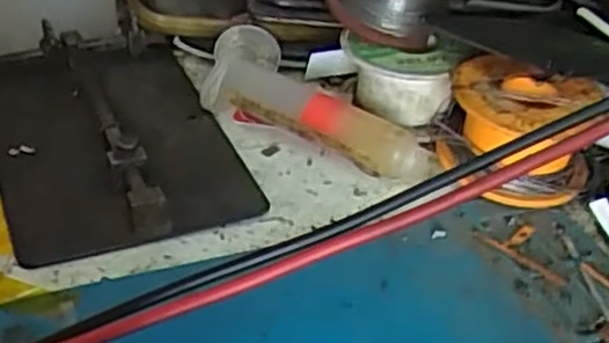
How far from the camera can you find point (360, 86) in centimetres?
29.9

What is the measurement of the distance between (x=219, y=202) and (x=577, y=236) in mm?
118

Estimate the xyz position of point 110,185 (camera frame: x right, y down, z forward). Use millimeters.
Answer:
(-63, 5, 258)

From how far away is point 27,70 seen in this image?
12.32 inches

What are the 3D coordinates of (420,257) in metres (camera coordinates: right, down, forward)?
(0.036, 0.027, 0.246)

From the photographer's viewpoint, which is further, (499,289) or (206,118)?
(206,118)

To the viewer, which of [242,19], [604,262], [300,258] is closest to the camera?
[300,258]

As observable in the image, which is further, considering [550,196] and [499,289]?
[550,196]

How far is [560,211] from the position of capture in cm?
26.9

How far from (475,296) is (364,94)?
0.098 metres

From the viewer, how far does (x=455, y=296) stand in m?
0.233

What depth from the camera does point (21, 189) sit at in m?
0.260

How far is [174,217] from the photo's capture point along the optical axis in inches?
9.79

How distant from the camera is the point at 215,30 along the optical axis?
1.092ft

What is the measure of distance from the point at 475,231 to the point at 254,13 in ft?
0.450

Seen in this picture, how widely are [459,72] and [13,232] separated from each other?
0.508ft

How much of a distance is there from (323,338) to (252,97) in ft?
0.367

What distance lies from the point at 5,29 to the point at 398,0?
16.2cm

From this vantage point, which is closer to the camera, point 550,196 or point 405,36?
point 550,196

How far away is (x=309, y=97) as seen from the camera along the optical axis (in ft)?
0.932

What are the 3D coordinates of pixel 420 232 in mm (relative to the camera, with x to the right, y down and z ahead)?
(37, 20, 254)

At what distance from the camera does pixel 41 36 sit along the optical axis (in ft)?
1.064

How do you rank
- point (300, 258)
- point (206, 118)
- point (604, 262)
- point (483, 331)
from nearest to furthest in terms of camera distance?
point (300, 258), point (483, 331), point (604, 262), point (206, 118)
